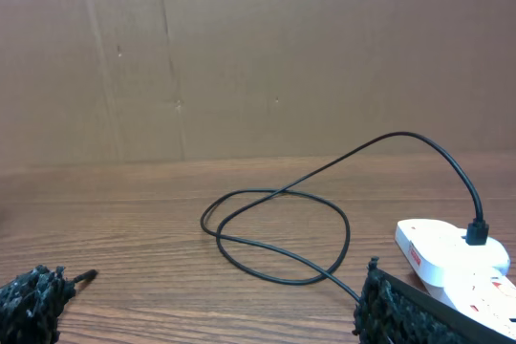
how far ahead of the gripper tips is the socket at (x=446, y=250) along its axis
Projected onto the approach axis, the distance from the fingertips to the socket at (x=446, y=250) comes to 15.5 cm.

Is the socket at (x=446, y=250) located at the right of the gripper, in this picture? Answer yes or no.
Yes

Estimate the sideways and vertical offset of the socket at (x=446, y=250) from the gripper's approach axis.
The sideways and vertical offset from the gripper's axis to the socket at (x=446, y=250) is 21.2 cm to the right and 11.2 cm down.

